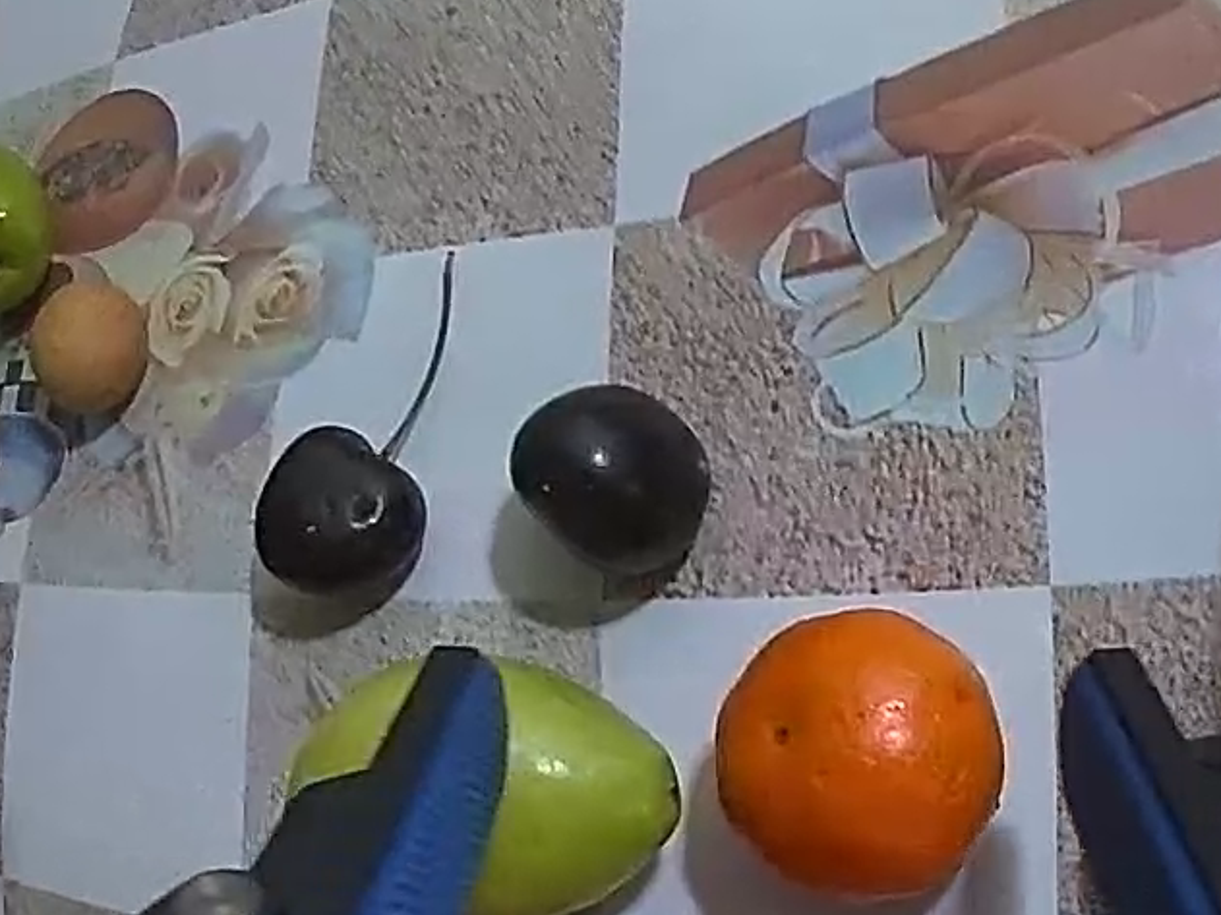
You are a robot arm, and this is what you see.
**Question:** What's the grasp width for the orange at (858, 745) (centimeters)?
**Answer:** 3.5 cm

